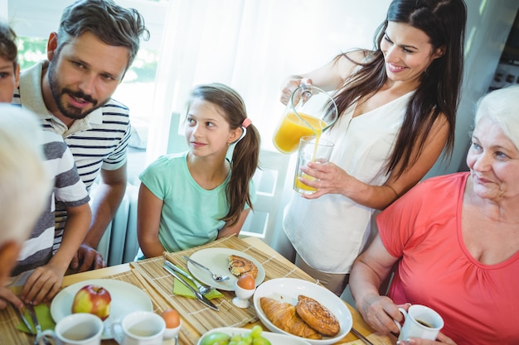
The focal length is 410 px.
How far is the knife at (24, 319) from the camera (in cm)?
89.5
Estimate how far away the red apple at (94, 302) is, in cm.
91.2
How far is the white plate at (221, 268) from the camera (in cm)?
128.2
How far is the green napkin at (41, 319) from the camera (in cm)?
91.7
